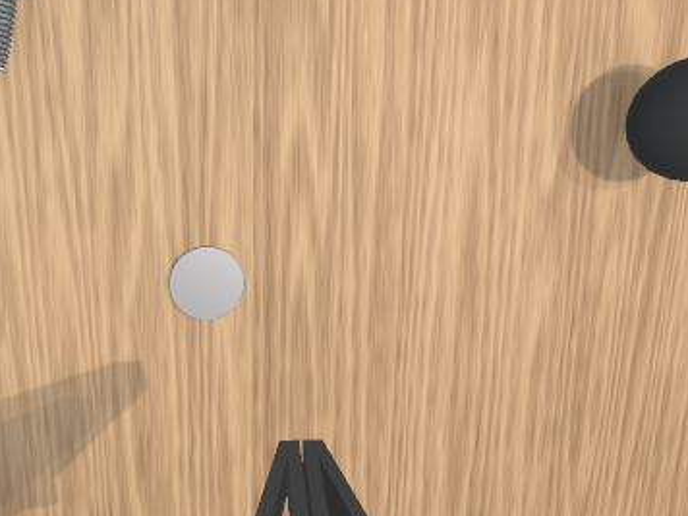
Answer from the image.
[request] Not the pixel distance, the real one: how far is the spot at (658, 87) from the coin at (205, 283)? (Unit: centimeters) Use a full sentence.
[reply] From the spot at (658, 87) to the coin at (205, 283) it is 15.5 cm.
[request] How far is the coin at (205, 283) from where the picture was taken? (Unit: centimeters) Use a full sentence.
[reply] The z-distance from the camera to the coin at (205, 283) is 20.0 cm.
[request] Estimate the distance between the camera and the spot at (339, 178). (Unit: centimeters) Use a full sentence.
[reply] The camera depth at the spot at (339, 178) is 21.1 cm.
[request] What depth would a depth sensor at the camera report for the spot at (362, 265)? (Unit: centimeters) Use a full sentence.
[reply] Measured from the camera, the spot at (362, 265) is 21.9 cm away.
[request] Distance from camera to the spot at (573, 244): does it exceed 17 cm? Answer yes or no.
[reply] yes
